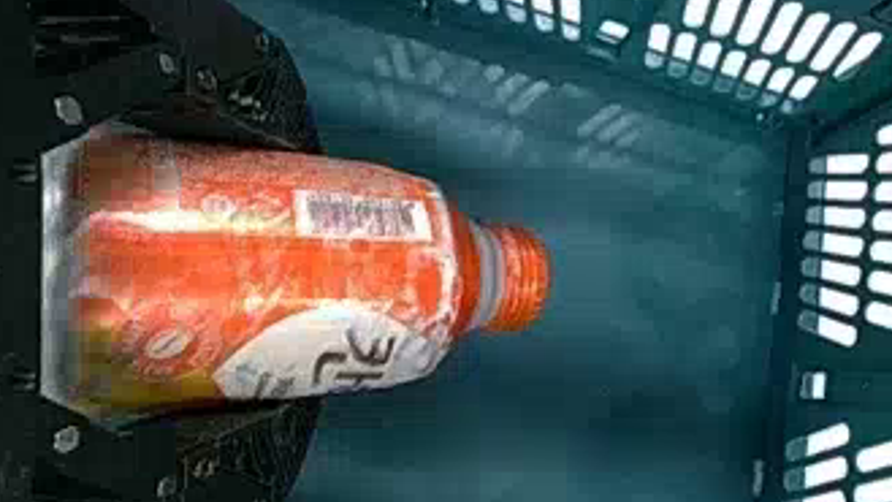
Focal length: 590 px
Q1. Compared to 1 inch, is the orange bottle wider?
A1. yep

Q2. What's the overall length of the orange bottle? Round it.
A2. 5 inches

